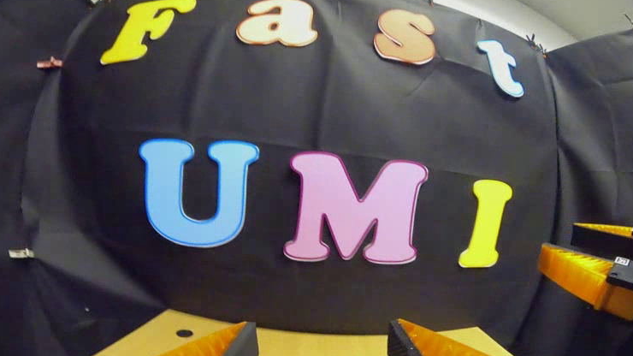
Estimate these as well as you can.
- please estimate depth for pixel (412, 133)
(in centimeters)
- 68.8 centimeters
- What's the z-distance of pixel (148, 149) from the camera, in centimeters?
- 64.7 centimeters
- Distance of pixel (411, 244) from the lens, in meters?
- 0.682 meters
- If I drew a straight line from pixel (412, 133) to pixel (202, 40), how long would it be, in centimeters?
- 67.0 centimeters
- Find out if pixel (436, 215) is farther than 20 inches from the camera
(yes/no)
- Yes
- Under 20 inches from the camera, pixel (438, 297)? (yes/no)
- No
